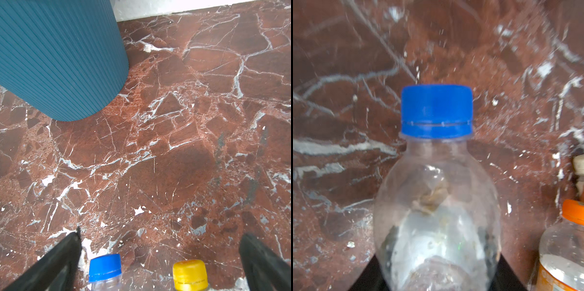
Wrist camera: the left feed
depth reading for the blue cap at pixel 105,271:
15 centimeters
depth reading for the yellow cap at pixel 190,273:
14 centimeters
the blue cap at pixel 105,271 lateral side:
left
